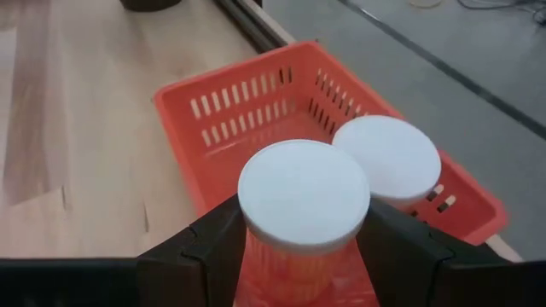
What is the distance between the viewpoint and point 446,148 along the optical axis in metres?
1.242

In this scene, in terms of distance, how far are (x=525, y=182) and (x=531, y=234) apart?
240mm

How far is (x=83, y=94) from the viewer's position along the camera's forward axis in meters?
0.253

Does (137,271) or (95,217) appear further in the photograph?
(95,217)

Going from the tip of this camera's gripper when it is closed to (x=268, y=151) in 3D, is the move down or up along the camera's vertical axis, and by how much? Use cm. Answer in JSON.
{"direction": "up", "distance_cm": 2.0}

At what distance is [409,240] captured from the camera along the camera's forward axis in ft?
0.222

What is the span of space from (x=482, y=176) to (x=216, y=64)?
1288 mm

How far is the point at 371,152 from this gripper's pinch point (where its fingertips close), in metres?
0.038

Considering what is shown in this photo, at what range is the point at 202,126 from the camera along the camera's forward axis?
0.638ft

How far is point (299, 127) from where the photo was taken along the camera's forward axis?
218 mm

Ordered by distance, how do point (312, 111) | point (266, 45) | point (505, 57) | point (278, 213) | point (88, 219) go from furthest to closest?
point (505, 57) → point (266, 45) → point (312, 111) → point (88, 219) → point (278, 213)

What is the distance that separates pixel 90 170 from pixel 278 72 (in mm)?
155

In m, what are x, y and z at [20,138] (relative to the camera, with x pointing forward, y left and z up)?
(0.223, 0.205, 0.014)

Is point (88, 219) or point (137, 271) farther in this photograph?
point (88, 219)

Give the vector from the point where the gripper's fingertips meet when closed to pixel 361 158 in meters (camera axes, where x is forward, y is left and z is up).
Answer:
(0.007, -0.026, 0.017)

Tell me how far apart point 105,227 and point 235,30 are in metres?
0.240

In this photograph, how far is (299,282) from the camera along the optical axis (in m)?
0.106

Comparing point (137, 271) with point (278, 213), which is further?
point (278, 213)

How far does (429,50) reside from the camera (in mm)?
1710

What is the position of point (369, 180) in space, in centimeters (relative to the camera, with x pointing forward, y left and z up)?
(11.0, -3.8, -1.0)

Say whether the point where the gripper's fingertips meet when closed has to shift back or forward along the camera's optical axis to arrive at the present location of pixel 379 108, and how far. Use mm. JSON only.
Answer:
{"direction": "forward", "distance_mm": 47}

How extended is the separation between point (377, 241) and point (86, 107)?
0.863 ft

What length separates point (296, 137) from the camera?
0.695 ft

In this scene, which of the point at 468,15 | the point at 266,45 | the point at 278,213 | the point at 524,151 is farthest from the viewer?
the point at 468,15

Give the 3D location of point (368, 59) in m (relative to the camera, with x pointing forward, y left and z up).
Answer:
(1.672, -0.576, 0.583)

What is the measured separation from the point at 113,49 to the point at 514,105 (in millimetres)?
1793

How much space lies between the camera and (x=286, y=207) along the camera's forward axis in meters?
0.089
